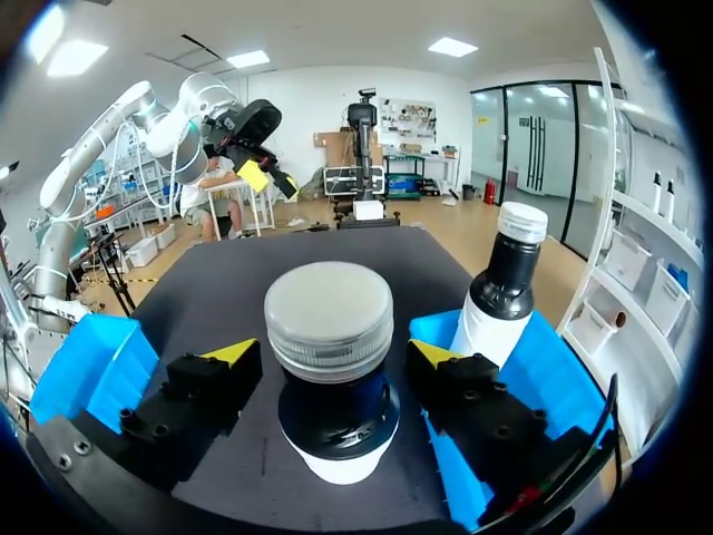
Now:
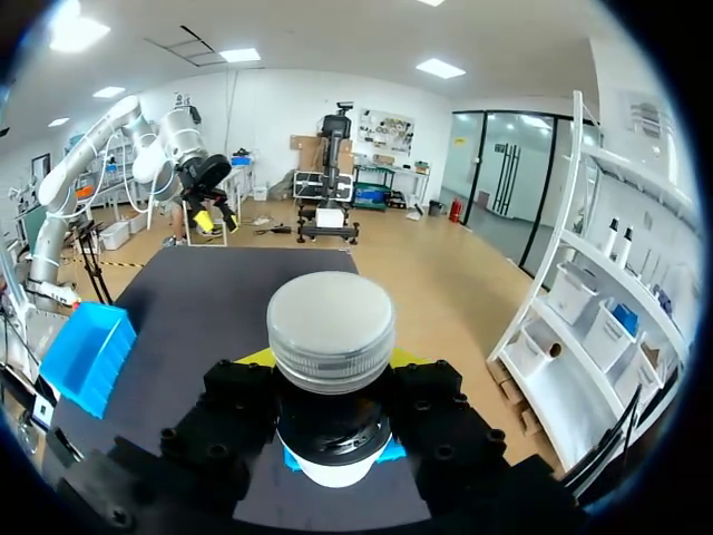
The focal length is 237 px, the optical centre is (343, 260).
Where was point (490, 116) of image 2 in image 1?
[509, 91]
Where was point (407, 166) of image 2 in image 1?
[435, 152]
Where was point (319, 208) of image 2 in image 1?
[356, 202]
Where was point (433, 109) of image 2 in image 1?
[451, 92]
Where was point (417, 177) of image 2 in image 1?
[446, 162]
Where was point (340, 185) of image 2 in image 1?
[372, 177]
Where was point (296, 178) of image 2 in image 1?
[326, 176]
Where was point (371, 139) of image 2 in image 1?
[395, 128]
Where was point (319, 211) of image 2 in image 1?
[356, 204]
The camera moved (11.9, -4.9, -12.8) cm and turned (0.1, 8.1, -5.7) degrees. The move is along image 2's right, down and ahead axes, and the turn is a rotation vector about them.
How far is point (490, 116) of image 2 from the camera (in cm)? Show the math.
In image 1: (509, 91)
Lens distortion: too large to triangulate
Depth ≈ 287.8 cm
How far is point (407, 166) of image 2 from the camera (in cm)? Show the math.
In image 1: (435, 152)
Lens distortion: too large to triangulate
Depth ≈ 428.0 cm
